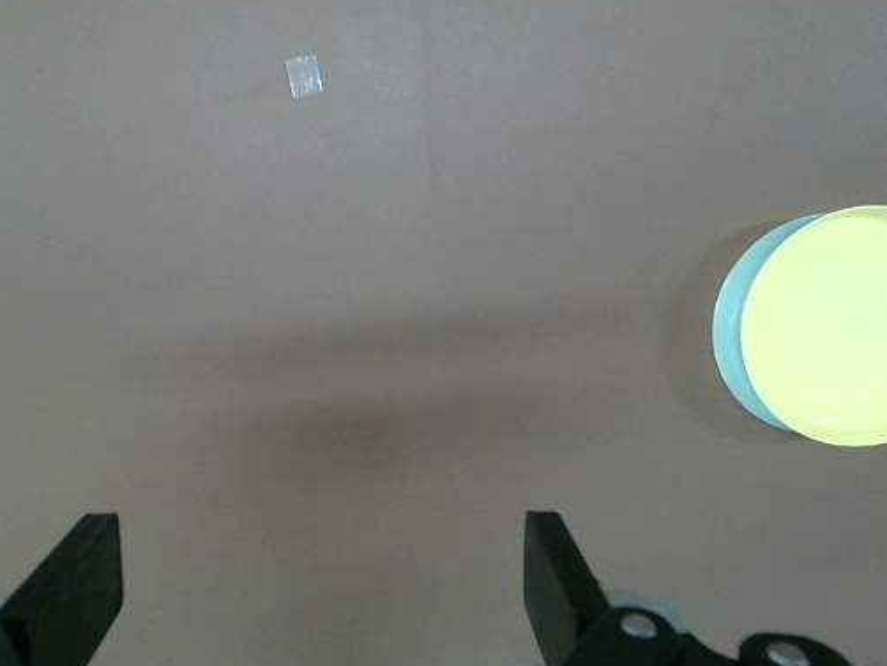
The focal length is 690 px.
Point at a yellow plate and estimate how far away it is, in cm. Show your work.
Position in the image: (833, 318)
Edges: (833, 214), (833, 442)
Span in pixels = 442 − 214 = 228 px
Physical span ≈ 17.9 cm
Depth = focal length × physical span / span in pixels = 690 × 17.9 / 228 = 54.2 cm
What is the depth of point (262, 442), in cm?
57.7
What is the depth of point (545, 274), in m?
0.55
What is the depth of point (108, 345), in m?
0.57
